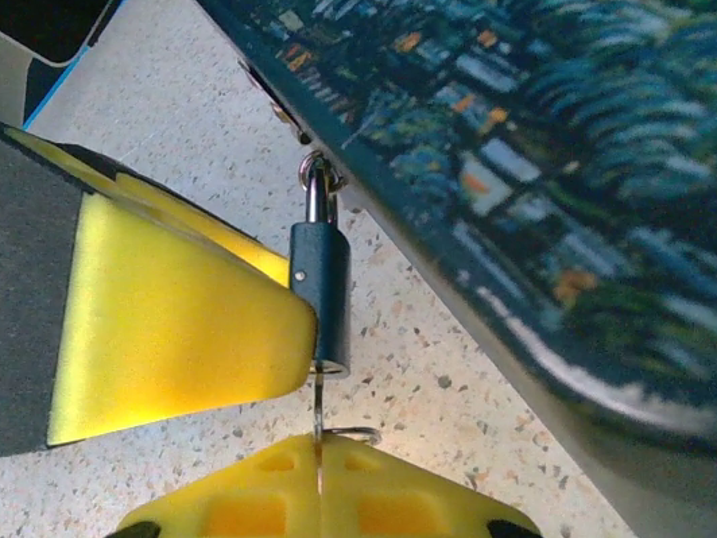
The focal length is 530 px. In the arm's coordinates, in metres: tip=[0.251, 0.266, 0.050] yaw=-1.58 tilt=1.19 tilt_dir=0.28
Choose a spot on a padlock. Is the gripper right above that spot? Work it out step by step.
Padlock: pixel (321, 294)
Spot straight below the gripper: (321, 464)
Gap right in the image: about 0.012 m
Gap up in the image: about 0.023 m
Image right, in the arm's axes = (cos(yaw), sin(yaw)) = (cos(-1.58), sin(-1.58)) = (-0.009, -1.000)
Image up, in the arm's axes = (-sin(yaw), cos(yaw)) = (1.000, -0.009)
Move = gap right * image right + gap up * image up = 0.012 * (-0.009, -1.000) + 0.023 * (1.000, -0.009) = (0.023, -0.012) m
Goal = tip + move = (0.251, 0.266) + (0.023, -0.012) = (0.274, 0.254) m
Distance to move = sqrt(0.023^2 + (-0.012)^2) = 0.026 m
Lined up (within 0.02 m)? 0.026 >= 0.02, so no
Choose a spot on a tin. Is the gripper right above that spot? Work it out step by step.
Tin: pixel (514, 115)
Spot straight below the gripper: (321, 464)
Gap right in the image: about 0.052 m
Gap up in the image: about 0.009 m
Image right, in the arm's axes = (cos(yaw), sin(yaw)) = (cos(-1.58), sin(-1.58)) = (-0.009, -1.000)
Image up, in the arm's axes = (-sin(yaw), cos(yaw)) = (1.000, -0.009)
Move = gap right * image right + gap up * image up = 0.052 * (-0.009, -1.000) + 0.009 * (1.000, -0.009) = (0.009, -0.052) m
Goal = tip + move = (0.251, 0.266) + (0.009, -0.052) = (0.260, 0.214) m
Distance to move = sqrt(0.009^2 + (-0.052)^2) = 0.053 m
Lined up (within 0.02 m)? 0.053 >= 0.02, so no
